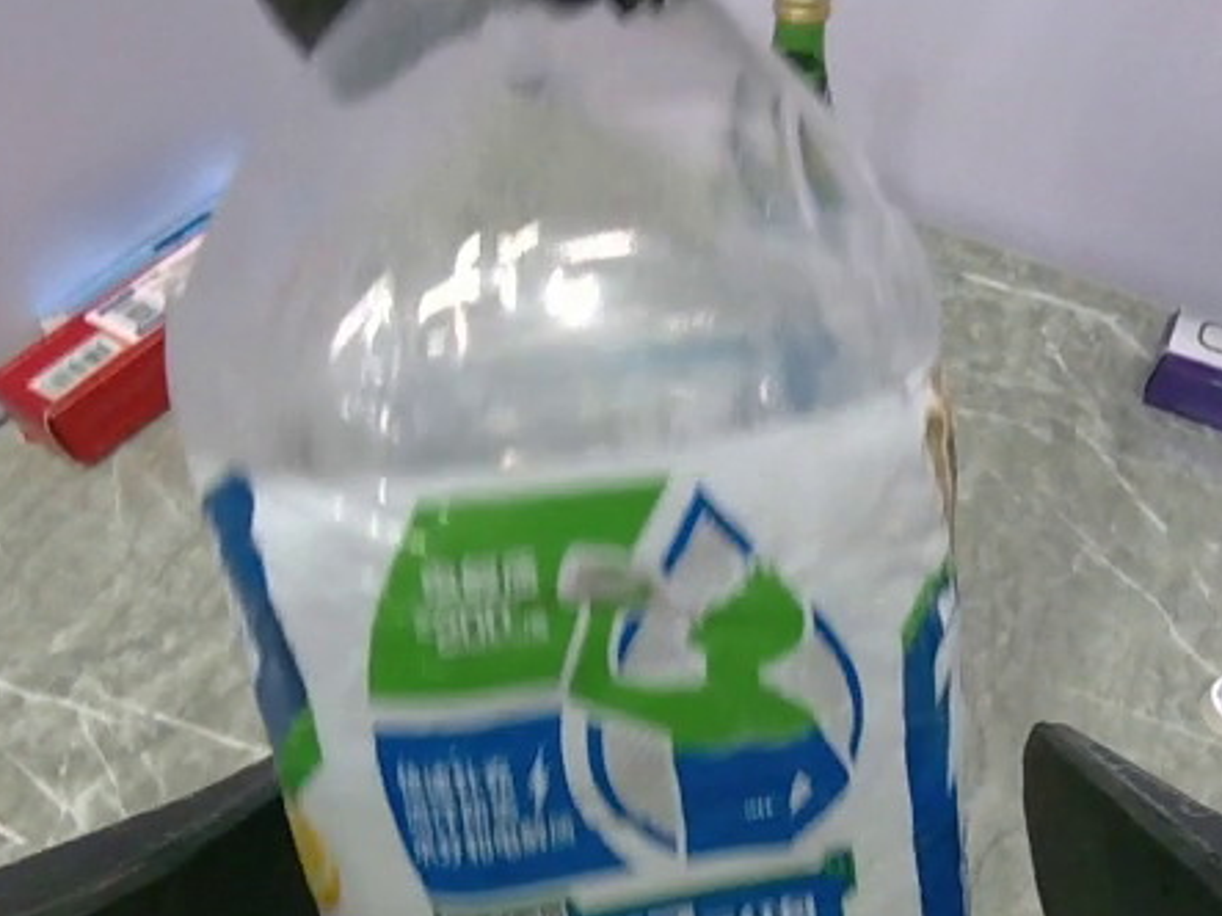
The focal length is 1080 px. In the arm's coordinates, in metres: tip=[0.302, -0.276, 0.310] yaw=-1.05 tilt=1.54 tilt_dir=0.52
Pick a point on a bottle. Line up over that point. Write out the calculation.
Bottle: at (553, 409)
Where the gripper would land: (712, 744)
Gap right in the picture ≈ -0.013 m
Gap up in the picture ≈ -0.018 m (as if seen from straight overhead; perspective puts the point's pixel above the landing spot)
Picture right, in the arm's axes = (cos(yaw), sin(yaw)) = (cos(-1.05), sin(-1.05)) = (0.498, -0.867)
Picture up, in the arm's axes = (-sin(yaw), cos(yaw)) = (0.867, 0.498)
Move = gap right · picture right + gap up · picture up = -0.013 · (0.498, -0.867) + (-0.018) · (0.867, 0.498) = (-0.022, 0.002) m
New position = tip + move = (0.302, -0.276) + (-0.022, 0.002) = (0.280, -0.274) m
Length of the move = √((-0.022)² + 0.002²) = 0.022 m
Lined up to begin with (within 0.02 m)? 0.022 ≥ 0.02, so no
